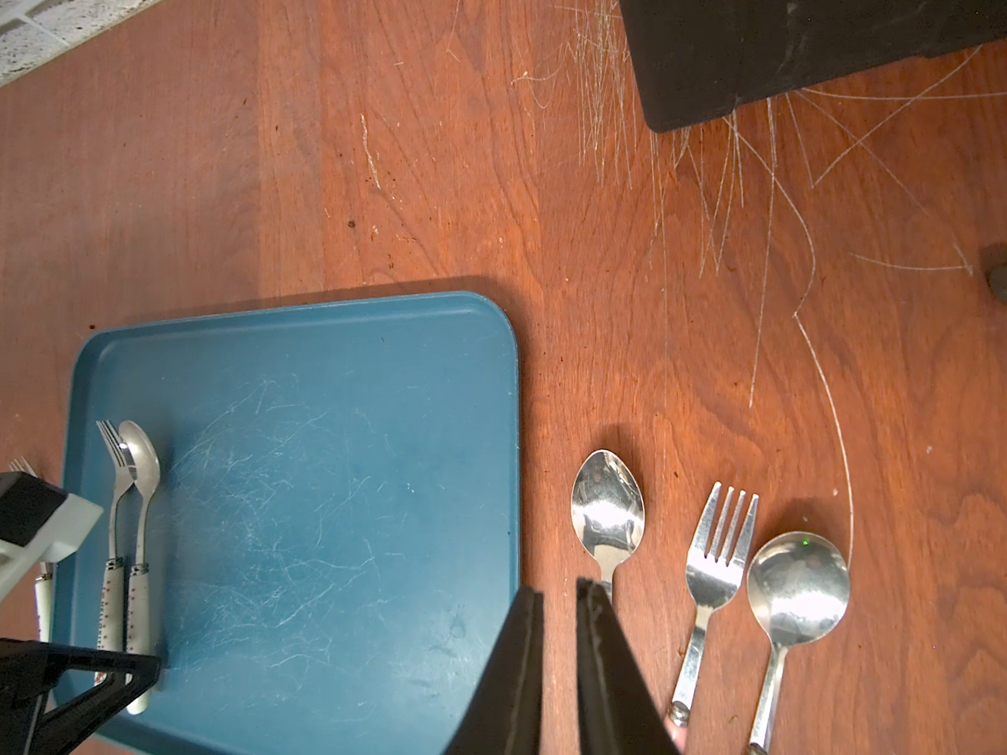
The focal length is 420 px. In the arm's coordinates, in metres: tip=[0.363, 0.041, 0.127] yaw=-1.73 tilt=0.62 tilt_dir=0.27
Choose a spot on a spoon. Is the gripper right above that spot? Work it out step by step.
Spoon: at (606, 496)
Going straight down, the gripper lands at: (632, 515)
Error right in the image ≈ -0.012 m
Error up in the image ≈ 0.007 m
Image right, in the arm's axes = (cos(yaw), sin(yaw)) = (cos(-1.73), sin(-1.73)) = (-0.159, -0.987)
Image up, in the arm's axes = (-sin(yaw), cos(yaw)) = (0.987, -0.159)
Move = error right * image right + error up * image up = -0.012 * (-0.159, -0.987) + 0.007 * (0.987, -0.159) = (0.009, 0.011) m
Goal = tip + move = (0.363, 0.041) + (0.009, 0.011) = (0.372, 0.052) m
Distance to move = sqrt(0.009^2 + 0.011^2) = 0.014 m
Lined up (within 0.02 m)? 0.014 < 0.02, so yes
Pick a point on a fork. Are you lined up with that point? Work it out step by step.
Fork: at (715, 567)
Going straight down, the gripper lands at: (632, 515)
Error right in the image ≈ 0.036 m
Error up in the image ≈ -0.021 m
Image right, in the arm's axes = (cos(yaw), sin(yaw)) = (cos(-1.73), sin(-1.73)) = (-0.159, -0.987)
Image up, in the arm's axes = (-sin(yaw), cos(yaw)) = (0.987, -0.159)
Move = error right * image right + error up * image up = 0.036 * (-0.159, -0.987) + (-0.021) * (0.987, -0.159) = (-0.026, -0.032) m
Goal = tip + move = (0.363, 0.041) + (-0.026, -0.032) = (0.337, 0.009) m
Distance to move = sqrt((-0.026)^2 + (-0.032)^2) = 0.041 m
Lined up (within 0.02 m)? 0.041 >= 0.02, so no
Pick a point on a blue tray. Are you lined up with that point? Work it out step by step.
Blue tray: at (329, 420)
Going straight down, the gripper lands at: (632, 515)
Error right in the image ≈ -0.186 m
Error up in the image ≈ 0.037 m
Image right, in the arm's axes = (cos(yaw), sin(yaw)) = (cos(-1.73), sin(-1.73)) = (-0.159, -0.987)
Image up, in the arm's axes = (-sin(yaw), cos(yaw)) = (0.987, -0.159)
Move = error right * image right + error up * image up = -0.186 * (-0.159, -0.987) + 0.037 * (0.987, -0.159) = (0.066, 0.178) m
Goal = tip + move = (0.363, 0.041) + (0.066, 0.178) = (0.429, 0.219) m
Distance to move = sqrt(0.066^2 + 0.178^2) = 0.190 m
Lined up (within 0.02 m)? 0.190 >= 0.02, so no
